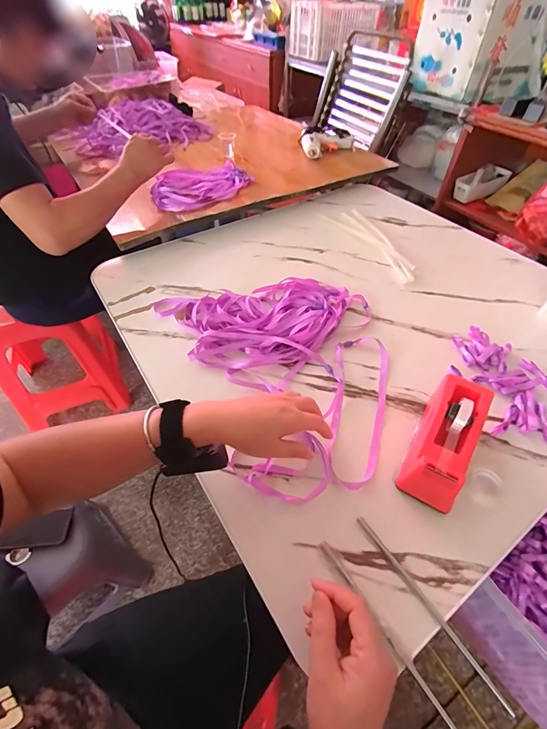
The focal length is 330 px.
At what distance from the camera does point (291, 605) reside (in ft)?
1.242

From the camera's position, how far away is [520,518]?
37.6 cm

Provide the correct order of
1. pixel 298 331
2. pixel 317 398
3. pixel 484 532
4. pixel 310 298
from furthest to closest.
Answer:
1. pixel 310 298
2. pixel 298 331
3. pixel 317 398
4. pixel 484 532

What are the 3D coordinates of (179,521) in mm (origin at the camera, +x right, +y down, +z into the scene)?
(-296, 492, 1051)

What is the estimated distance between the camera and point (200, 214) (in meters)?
0.785

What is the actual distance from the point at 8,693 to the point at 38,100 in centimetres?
168.1

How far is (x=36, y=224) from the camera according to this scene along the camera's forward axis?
0.662 metres

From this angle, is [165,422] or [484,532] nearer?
[165,422]

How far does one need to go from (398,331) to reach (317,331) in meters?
0.147

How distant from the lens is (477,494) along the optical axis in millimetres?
397

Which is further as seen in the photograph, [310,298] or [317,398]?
[310,298]

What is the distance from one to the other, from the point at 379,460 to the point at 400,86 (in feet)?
6.150

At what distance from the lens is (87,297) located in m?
0.947

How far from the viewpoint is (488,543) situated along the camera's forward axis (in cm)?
36.1

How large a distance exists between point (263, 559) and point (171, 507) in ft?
2.553

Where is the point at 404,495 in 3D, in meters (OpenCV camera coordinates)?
(0.154, 0.154, 0.394)

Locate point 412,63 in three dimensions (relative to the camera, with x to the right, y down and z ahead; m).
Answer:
(0.626, -1.360, 1.509)

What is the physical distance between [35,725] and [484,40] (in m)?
1.986

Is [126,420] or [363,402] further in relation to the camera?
[363,402]

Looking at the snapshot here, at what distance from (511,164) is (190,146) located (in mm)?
1543

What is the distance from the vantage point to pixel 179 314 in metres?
0.609

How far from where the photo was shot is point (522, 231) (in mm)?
1367

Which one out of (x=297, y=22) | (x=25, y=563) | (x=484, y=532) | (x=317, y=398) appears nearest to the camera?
(x=484, y=532)
